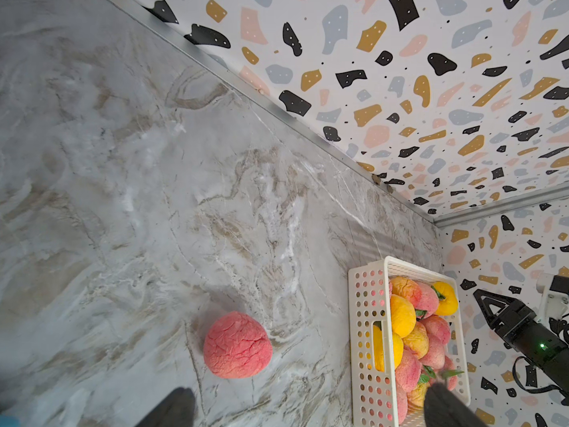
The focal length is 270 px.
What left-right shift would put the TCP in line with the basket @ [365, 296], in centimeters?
Right: 9.0 cm

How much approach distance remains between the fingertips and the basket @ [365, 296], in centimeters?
28.6 cm

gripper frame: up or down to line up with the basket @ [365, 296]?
Down

